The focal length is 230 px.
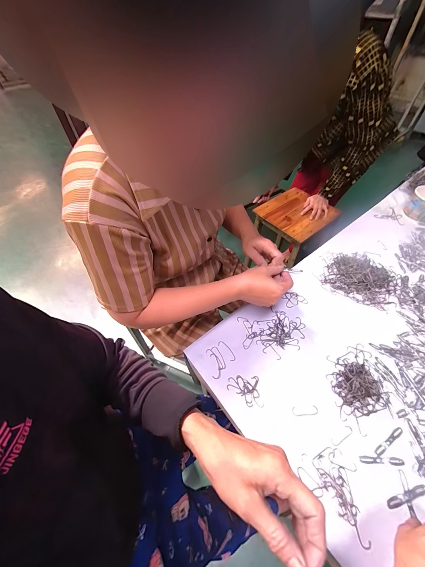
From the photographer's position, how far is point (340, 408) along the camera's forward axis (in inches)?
16.20

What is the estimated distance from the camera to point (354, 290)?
559 mm

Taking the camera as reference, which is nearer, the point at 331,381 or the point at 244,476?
the point at 244,476

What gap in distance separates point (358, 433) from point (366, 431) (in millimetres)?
15

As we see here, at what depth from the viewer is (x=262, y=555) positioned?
830 mm

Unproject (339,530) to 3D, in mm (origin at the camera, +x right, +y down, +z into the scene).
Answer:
(178, 348, 320)

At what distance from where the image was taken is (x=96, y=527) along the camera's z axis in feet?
0.757

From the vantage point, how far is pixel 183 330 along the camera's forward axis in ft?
1.844

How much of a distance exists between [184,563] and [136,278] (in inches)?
21.07

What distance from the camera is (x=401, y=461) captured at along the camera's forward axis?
14.25 inches

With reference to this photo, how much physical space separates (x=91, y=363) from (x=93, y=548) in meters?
0.173

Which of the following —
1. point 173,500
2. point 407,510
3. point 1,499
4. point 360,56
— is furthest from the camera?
point 360,56

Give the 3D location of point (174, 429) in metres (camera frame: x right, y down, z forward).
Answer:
(-0.043, 0.162, 0.253)

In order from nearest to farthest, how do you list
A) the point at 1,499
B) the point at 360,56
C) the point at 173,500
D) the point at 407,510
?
the point at 1,499 → the point at 407,510 → the point at 173,500 → the point at 360,56

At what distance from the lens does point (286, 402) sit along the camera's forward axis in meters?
0.420

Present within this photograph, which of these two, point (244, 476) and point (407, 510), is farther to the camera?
point (407, 510)

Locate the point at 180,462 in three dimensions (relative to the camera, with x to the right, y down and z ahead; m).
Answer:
(-0.065, 0.366, 0.465)

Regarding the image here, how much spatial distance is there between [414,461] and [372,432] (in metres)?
0.063

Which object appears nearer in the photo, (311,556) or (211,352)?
(311,556)

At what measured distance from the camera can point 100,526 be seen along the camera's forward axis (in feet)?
0.771

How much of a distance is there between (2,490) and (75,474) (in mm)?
68

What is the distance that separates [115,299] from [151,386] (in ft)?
0.489

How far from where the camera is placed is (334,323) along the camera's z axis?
51.3 cm
